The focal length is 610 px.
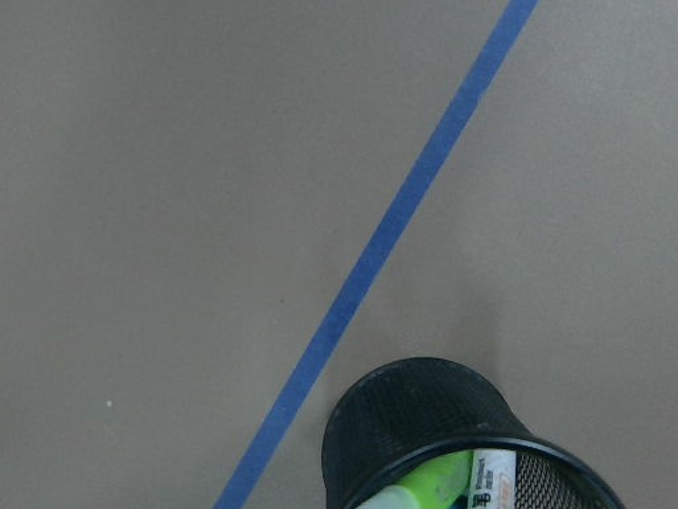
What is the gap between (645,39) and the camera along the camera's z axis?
0.802 feet

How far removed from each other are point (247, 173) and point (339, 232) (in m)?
0.043

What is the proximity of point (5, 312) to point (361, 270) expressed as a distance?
14.1 centimetres

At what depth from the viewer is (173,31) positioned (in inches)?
9.40

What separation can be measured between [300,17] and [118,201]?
0.102 meters

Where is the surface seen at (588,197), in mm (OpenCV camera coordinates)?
(104, -24, 249)

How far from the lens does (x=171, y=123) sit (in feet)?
0.792

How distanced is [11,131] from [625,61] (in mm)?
248

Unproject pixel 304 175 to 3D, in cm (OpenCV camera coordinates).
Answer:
(-1.4, -3.2, 24.4)

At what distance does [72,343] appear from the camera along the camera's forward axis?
246mm

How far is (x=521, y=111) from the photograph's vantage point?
24.5 cm

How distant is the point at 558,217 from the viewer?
249mm

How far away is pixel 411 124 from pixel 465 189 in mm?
34

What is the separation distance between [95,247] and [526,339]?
0.178 meters

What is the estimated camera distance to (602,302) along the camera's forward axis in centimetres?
25.2

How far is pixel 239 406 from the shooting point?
25.0 centimetres

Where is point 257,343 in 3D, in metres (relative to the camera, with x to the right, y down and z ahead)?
(-0.033, 0.036, 0.249)

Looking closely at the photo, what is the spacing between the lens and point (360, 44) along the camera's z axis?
9.50 inches
